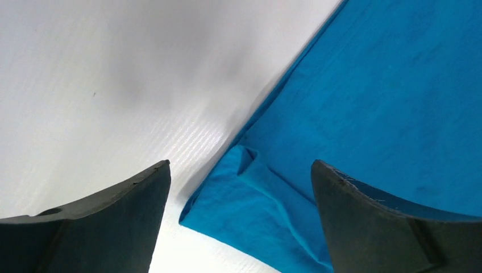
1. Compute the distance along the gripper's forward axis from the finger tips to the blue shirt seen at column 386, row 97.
approx. 2.7 in
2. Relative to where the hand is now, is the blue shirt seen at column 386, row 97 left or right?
right
